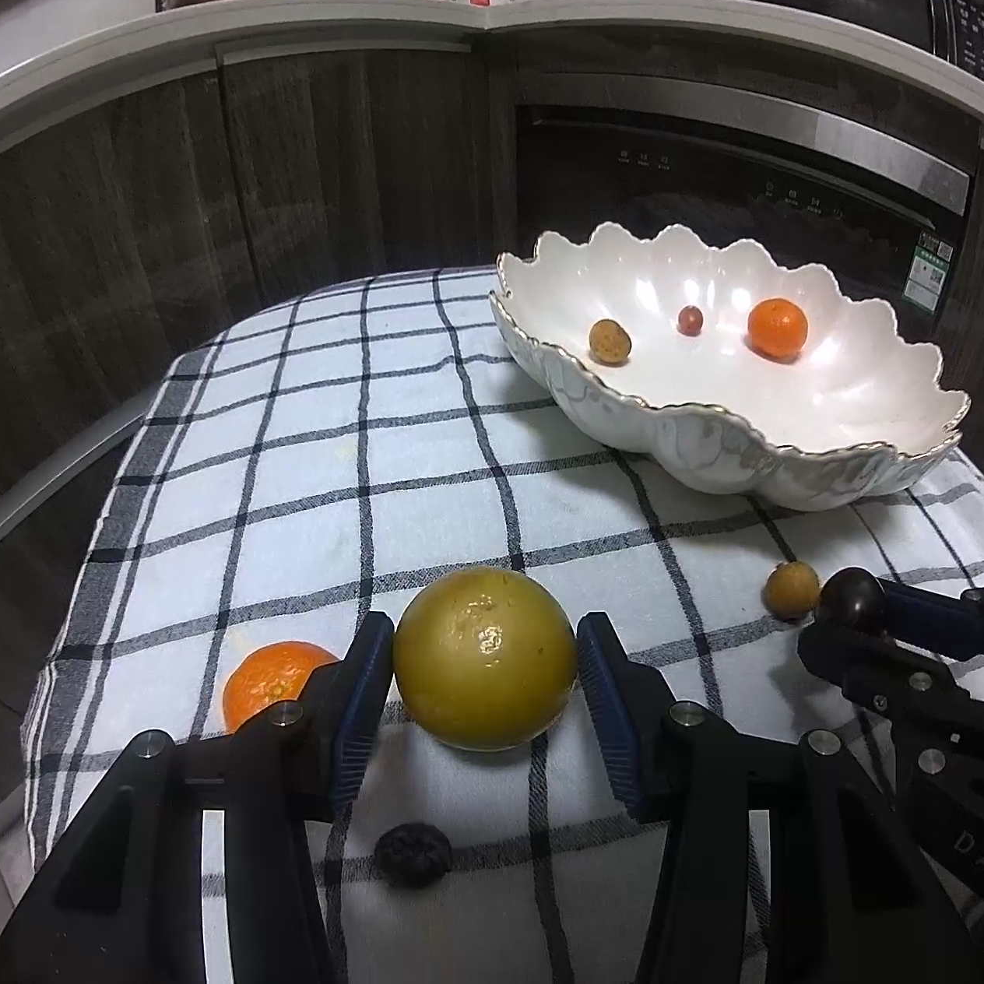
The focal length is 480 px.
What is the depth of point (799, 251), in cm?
40.2
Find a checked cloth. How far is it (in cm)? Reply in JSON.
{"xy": [354, 444], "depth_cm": 24.2}
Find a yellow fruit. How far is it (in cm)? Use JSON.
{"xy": [791, 592], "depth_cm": 15.1}
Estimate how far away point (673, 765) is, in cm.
6.9
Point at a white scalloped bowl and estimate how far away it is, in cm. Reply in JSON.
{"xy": [842, 423], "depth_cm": 23.2}
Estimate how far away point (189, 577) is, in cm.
18.2
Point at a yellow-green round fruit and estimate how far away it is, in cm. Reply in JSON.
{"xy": [483, 641], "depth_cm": 10.3}
